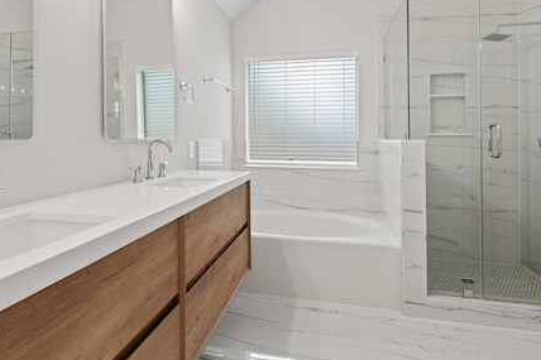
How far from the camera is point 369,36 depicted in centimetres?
321

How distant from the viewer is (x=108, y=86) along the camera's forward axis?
1.55 metres

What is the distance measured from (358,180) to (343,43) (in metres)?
1.20

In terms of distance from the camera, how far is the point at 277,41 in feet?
11.1

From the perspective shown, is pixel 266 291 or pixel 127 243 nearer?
pixel 127 243

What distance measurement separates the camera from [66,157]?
52.0 inches

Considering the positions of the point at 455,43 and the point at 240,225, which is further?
the point at 455,43

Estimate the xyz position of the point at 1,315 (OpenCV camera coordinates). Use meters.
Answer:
(-0.39, 0.19, 0.54)

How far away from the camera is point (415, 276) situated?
2331 millimetres

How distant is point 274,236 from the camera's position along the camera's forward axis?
254 centimetres

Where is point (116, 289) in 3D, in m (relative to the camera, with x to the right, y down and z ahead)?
(-0.34, 0.24, 0.83)

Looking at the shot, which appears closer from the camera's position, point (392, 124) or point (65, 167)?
point (65, 167)

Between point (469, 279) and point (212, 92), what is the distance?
7.09 feet

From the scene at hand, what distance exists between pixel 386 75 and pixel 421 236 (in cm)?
149

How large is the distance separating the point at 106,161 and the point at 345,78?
2365mm

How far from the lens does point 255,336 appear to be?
6.75 ft

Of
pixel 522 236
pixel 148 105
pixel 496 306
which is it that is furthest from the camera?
pixel 522 236

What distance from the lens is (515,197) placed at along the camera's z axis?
8.59 feet

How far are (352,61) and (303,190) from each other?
1.21 meters

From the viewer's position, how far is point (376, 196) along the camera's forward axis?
3.27 m

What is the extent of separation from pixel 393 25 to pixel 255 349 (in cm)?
255

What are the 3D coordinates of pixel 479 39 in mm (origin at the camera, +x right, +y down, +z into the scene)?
(1397, -948, 2559)

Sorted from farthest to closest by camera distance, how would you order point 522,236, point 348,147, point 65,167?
point 348,147 > point 522,236 > point 65,167
